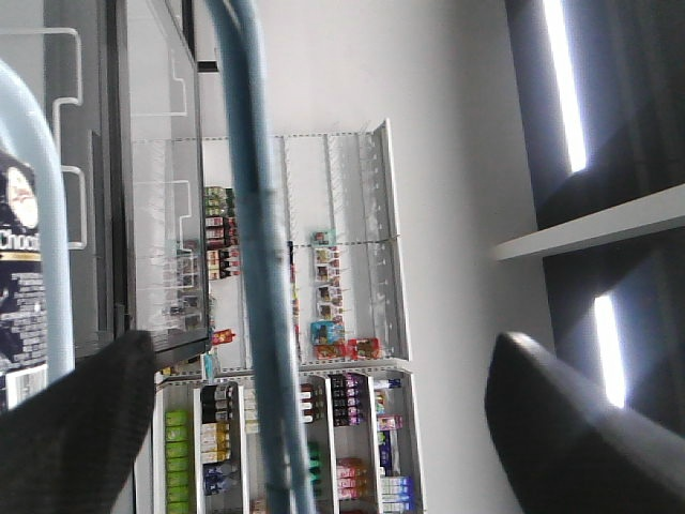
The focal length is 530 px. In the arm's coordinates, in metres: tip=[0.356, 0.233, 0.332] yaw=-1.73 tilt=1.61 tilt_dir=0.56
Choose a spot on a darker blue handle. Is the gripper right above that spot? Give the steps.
Darker blue handle: pixel (257, 269)
Spot straight below the gripper: left of the picture
Offset right in the picture ≈ -0.016 m, ignoring height (the point only appears right of the landing spot because of the viewpoint)
Offset up in the picture ≈ -0.024 m
Picture right, in the arm's axes = (cos(yaw), sin(yaw)) = (cos(-1.73), sin(-1.73)) = (-0.159, -0.987)
Picture up, in the arm's axes = (-sin(yaw), cos(yaw)) = (0.987, -0.159)
Move = offset right × picture right + offset up × picture up = -0.016 × (-0.159, -0.987) + (-0.024) × (0.987, -0.159) = (-0.021, 0.020) m
Target = tip + move = (0.356, 0.233) + (-0.021, 0.020) = (0.335, 0.253) m
Distance to move = √((-0.021)² + 0.020²) = 0.029 m
Lined up (within 0.02 m)? 0.029 ≥ 0.02, so no
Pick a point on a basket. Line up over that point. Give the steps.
Basket: pixel (55, 269)
Spot straight below the gripper: left of the picture
Offset right in the picture ≈ -0.059 m, ignoring height (the point only appears right of the landing spot because of the viewpoint)
Offset up in the picture ≈ 0.106 m
Picture right, in the arm's axes = (cos(yaw), sin(yaw)) = (cos(-1.73), sin(-1.73)) = (-0.159, -0.987)
Picture up, in the arm's axes = (-sin(yaw), cos(yaw)) = (0.987, -0.159)
Move = offset right × picture right + offset up × picture up = -0.059 × (-0.159, -0.987) + 0.106 × (0.987, -0.159) = (0.114, 0.041) m
Target = tip + move = (0.356, 0.233) + (0.114, 0.041) = (0.470, 0.274) m
Distance to move = √(0.114² + 0.041²) = 0.121 m
Lined up before moving (within 0.02 m)? 0.121 ≥ 0.02, so no
